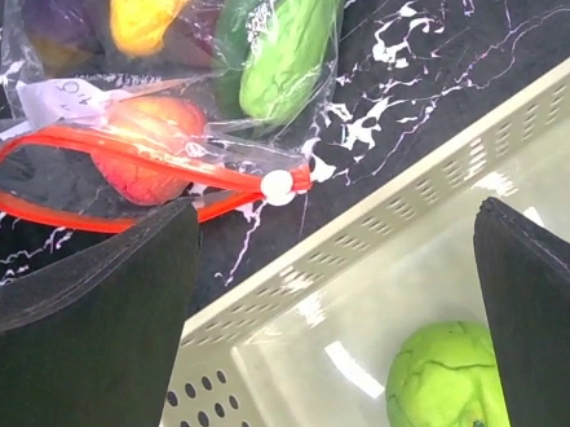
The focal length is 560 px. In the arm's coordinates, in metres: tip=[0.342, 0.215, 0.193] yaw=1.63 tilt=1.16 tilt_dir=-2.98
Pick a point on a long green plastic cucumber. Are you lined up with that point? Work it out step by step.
Long green plastic cucumber: at (282, 71)
Going straight down, the gripper lands at: (406, 252)
Error right in the image ≈ -0.062 m
Error up in the image ≈ 0.100 m
Image right, in the arm's axes = (cos(yaw), sin(yaw)) = (cos(1.63), sin(1.63)) = (-0.059, 0.998)
Image up, in the arm's axes = (-sin(yaw), cos(yaw)) = (-0.998, -0.059)
Move = error right × image right + error up × image up = -0.062 × (-0.059, 0.998) + 0.100 × (-0.998, -0.059) = (-0.096, -0.068) m
Goal = tip + move = (0.342, 0.215) + (-0.096, -0.068) = (0.246, 0.147) m
Distance to move = √((-0.096)² + (-0.068)²) = 0.118 m
Lined up (within 0.02 m)? 0.118 ≥ 0.02, so no
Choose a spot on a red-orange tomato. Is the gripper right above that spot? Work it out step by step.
Red-orange tomato: at (164, 118)
Going straight down, the gripper lands at: (406, 252)
Error right in the image ≈ -0.124 m
Error up in the image ≈ 0.072 m
Image right, in the arm's axes = (cos(yaw), sin(yaw)) = (cos(1.63), sin(1.63)) = (-0.059, 0.998)
Image up, in the arm's axes = (-sin(yaw), cos(yaw)) = (-0.998, -0.059)
Move = error right × image right + error up × image up = -0.124 × (-0.059, 0.998) + 0.072 × (-0.998, -0.059) = (-0.065, -0.128) m
Goal = tip + move = (0.342, 0.215) + (-0.065, -0.128) = (0.277, 0.087) m
Distance to move = √((-0.065)² + (-0.128)²) = 0.144 m
Lined up (within 0.02 m)? 0.144 ≥ 0.02, so no
